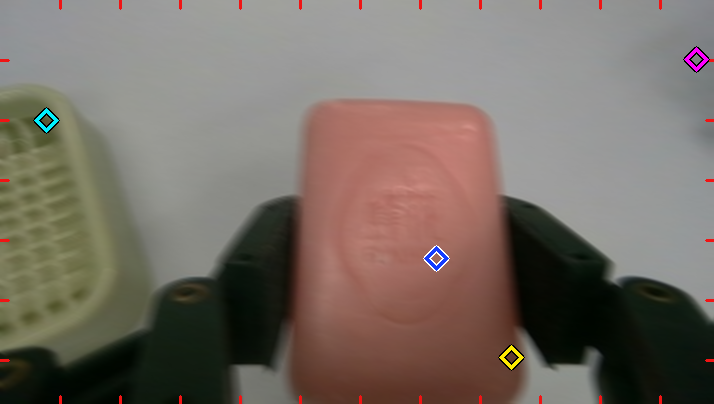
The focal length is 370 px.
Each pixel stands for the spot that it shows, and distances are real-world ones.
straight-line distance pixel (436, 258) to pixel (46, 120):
197 millimetres
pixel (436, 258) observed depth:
80 millimetres
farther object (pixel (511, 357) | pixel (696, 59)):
pixel (696, 59)
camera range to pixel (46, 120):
173 millimetres
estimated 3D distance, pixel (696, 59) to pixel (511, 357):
343 millimetres
